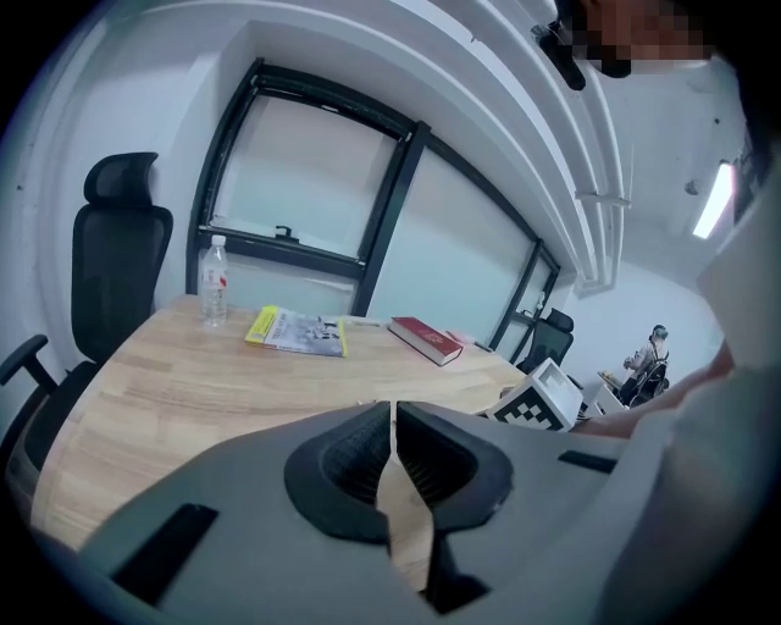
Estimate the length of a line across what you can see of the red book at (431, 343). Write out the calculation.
True size ≈ 28.2 cm
Endpoints: (394, 318), (454, 358)
Size in pixels = √((454 − 394)² + (358 − 318)²) = 72 px
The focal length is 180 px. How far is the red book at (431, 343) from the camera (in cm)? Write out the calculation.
Depth = focal length × true size ÷ size in pixels = 180 × 28.2 ÷ 72 = 70.5 cm
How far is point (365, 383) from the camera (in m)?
0.414
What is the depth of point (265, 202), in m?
0.716
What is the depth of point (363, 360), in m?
0.499
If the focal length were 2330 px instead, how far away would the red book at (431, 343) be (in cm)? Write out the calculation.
Depth = focal length × true size ÷ size in pixels = 2330 × 28.2 ÷ 72 = 912.6 cm
